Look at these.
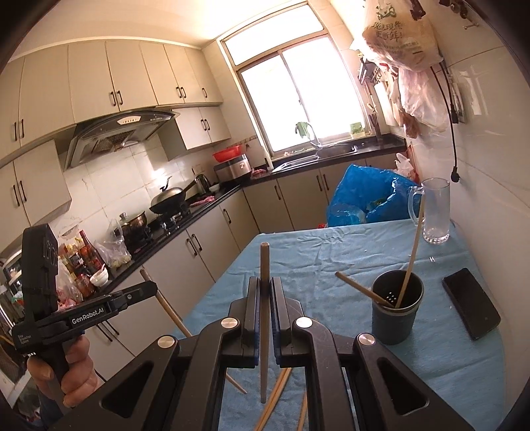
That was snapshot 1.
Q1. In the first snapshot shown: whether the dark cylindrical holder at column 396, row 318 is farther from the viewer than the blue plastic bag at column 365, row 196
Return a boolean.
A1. false

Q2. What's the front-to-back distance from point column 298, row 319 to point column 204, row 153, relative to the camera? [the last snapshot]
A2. approx. 209.2 centimetres

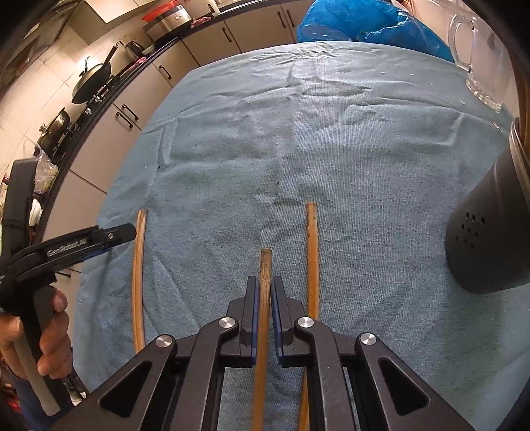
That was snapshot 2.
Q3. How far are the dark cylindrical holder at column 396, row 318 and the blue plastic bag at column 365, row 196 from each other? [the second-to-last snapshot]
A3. approx. 68.8 centimetres

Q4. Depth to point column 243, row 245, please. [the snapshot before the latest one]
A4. approx. 175.6 centimetres

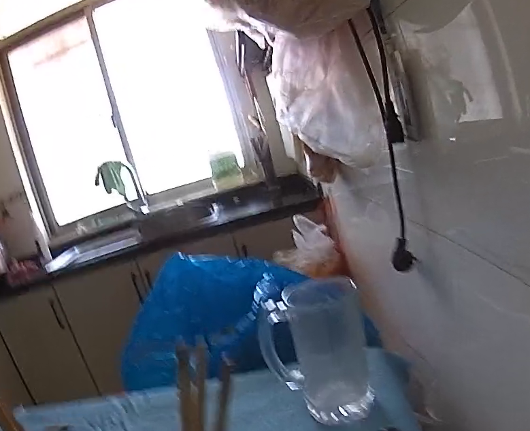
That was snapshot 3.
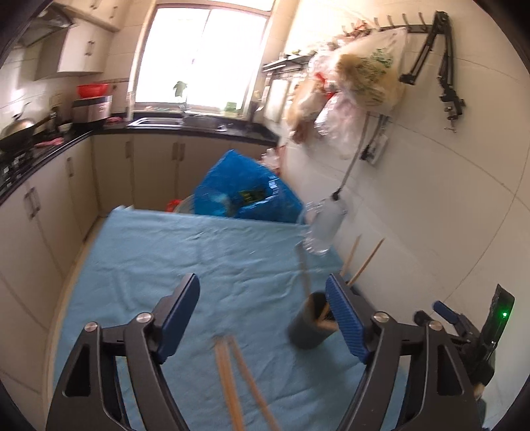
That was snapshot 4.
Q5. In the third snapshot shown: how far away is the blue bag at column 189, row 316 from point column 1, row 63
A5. approx. 202.7 centimetres

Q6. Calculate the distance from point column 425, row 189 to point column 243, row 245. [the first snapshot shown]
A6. approx. 151.8 centimetres

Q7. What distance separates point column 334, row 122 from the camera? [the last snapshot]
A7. approx. 64.7 centimetres

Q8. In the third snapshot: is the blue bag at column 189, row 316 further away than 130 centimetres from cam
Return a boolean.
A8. false

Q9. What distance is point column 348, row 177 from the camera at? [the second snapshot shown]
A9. approx. 14.6 centimetres

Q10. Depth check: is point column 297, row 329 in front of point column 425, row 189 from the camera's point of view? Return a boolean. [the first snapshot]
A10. true

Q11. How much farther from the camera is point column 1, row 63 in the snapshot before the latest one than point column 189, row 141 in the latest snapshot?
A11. 64.0 centimetres

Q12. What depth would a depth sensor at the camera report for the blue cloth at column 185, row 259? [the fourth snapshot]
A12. approx. 44.3 centimetres

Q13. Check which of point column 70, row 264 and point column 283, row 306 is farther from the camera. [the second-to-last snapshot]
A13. point column 70, row 264

